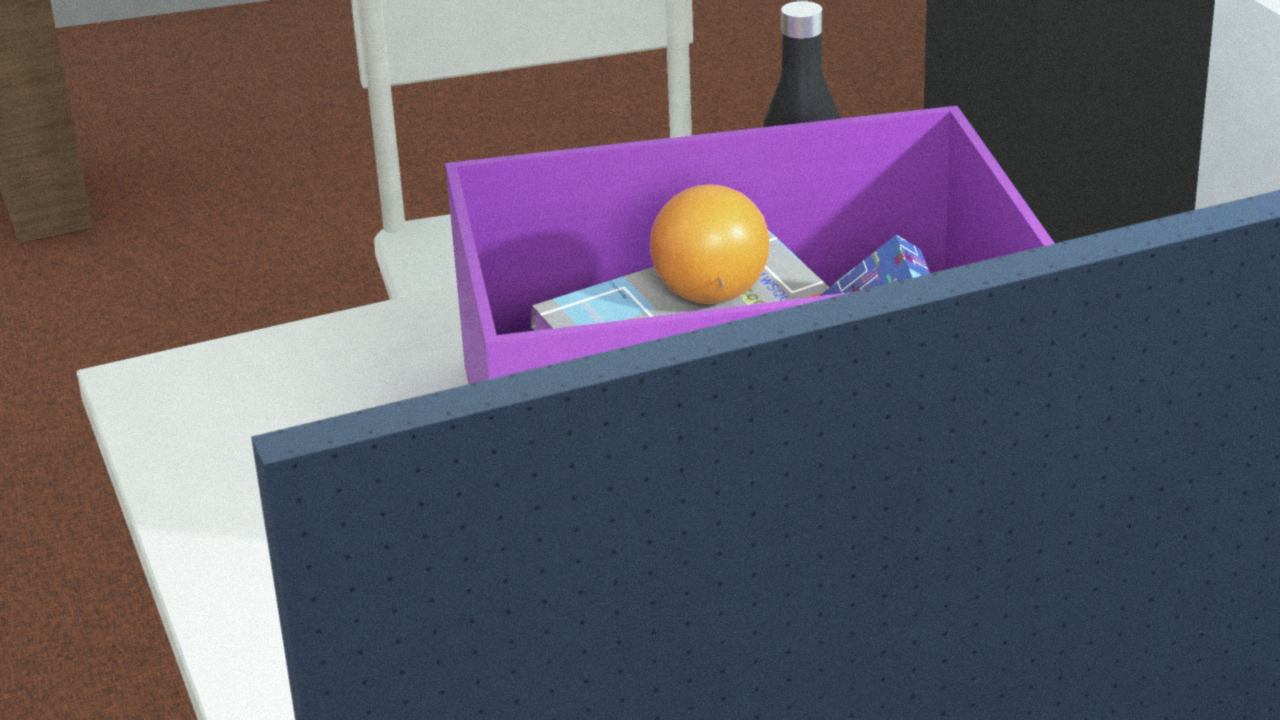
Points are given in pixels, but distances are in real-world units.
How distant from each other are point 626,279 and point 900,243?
0.649 ft

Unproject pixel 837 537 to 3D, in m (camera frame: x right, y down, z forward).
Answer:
(0.079, 0.071, 0.906)

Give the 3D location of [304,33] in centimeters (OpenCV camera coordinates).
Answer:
(-68.7, -66.8, 463.3)

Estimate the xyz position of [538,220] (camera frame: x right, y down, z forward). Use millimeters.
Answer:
(-74, -102, 1654)

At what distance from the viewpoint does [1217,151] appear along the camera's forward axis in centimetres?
204.1

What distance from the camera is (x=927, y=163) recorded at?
1.69 m

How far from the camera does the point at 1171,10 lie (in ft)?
11.24

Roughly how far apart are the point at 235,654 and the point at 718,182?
50.4cm

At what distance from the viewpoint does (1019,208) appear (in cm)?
153.0

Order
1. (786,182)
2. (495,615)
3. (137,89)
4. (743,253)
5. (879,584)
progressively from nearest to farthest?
(495,615)
(879,584)
(743,253)
(786,182)
(137,89)

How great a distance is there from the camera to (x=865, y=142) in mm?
1667

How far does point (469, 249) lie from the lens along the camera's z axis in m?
1.51

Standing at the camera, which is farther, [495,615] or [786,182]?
[786,182]

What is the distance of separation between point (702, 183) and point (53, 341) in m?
2.17

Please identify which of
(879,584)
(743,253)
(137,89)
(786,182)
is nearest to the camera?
(879,584)

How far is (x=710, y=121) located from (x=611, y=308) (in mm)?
2656

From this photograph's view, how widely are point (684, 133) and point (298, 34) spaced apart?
1922 mm

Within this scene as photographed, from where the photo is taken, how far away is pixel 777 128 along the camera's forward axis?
1652mm

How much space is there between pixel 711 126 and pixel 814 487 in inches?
130.76

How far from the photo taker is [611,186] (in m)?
1.65

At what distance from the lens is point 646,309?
1.57 m

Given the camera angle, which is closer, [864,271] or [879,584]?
[879,584]
